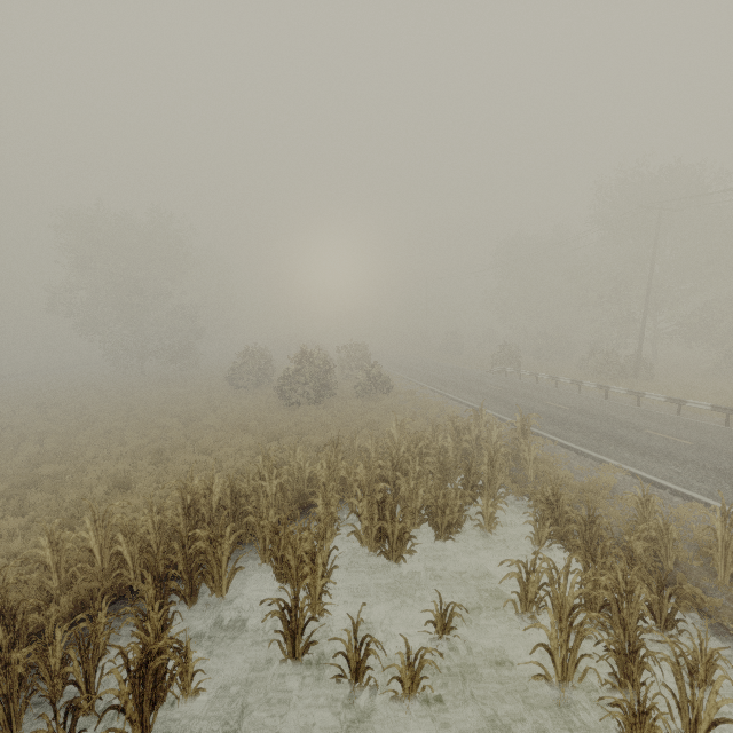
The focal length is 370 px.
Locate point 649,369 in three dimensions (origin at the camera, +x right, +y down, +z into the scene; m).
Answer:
(20.28, 0.20, 26.22)

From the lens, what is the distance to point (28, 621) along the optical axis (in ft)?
17.8

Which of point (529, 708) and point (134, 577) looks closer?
point (529, 708)

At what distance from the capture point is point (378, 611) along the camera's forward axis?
7297mm

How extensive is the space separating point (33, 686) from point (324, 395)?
18.7m

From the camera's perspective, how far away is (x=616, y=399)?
21688mm

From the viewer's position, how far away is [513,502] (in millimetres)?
10953

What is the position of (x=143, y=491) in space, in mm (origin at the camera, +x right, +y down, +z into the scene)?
(-6980, 3930, 11484)

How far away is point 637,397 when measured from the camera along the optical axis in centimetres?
1958

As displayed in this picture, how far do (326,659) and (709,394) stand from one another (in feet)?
82.3

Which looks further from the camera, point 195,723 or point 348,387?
point 348,387

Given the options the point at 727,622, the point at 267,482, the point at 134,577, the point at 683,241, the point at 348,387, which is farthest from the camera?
the point at 683,241

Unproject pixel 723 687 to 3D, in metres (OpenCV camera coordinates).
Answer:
(5.50, 4.95, 5.65)

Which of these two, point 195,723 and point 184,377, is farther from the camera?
point 184,377

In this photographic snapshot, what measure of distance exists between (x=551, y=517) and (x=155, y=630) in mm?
8158

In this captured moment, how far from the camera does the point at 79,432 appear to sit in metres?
18.4

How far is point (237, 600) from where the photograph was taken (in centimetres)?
745

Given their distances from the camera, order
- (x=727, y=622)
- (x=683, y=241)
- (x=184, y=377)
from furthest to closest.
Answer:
1. (x=184, y=377)
2. (x=683, y=241)
3. (x=727, y=622)

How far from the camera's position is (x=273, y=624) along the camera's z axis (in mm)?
6938
